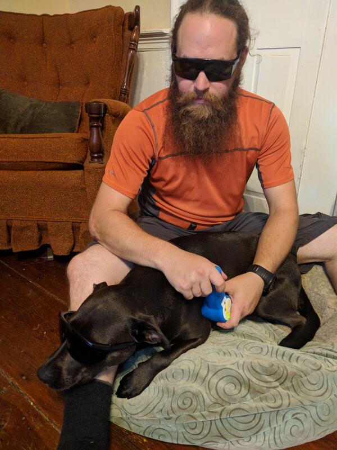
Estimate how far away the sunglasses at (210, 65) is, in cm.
83.0
